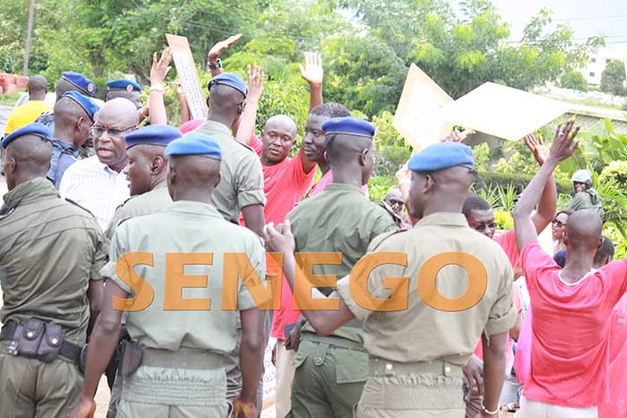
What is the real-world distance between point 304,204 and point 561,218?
19.3 feet

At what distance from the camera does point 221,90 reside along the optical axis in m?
5.20

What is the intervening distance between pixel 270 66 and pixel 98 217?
19946mm

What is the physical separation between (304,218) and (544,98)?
190 centimetres

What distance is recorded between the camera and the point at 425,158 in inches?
144

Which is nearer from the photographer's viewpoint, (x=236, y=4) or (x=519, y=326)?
(x=519, y=326)

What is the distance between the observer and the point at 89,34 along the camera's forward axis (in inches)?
1266

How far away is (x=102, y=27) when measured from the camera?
32812 millimetres

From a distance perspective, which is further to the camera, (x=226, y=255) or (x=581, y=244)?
(x=581, y=244)

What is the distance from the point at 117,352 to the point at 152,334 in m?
0.59

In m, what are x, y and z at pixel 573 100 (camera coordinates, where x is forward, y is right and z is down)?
(51.09, 15.54, -6.47)

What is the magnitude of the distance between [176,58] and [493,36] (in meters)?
22.8

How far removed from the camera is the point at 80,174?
5418 mm

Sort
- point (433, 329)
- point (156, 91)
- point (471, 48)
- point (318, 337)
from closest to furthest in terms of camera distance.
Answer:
point (433, 329) < point (318, 337) < point (156, 91) < point (471, 48)

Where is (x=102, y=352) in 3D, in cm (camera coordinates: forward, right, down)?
(381, -94, 64)

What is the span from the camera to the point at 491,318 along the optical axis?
3.77 m

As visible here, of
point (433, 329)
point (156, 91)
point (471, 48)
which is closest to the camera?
point (433, 329)

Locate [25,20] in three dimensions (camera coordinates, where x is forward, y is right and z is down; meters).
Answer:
(49.22, -16.57, -10.87)

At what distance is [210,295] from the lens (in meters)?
3.72

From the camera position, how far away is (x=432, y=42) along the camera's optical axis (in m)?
28.6

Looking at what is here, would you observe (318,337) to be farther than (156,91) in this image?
No

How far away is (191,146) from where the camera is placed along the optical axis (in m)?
3.78

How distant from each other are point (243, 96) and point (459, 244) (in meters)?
2.16
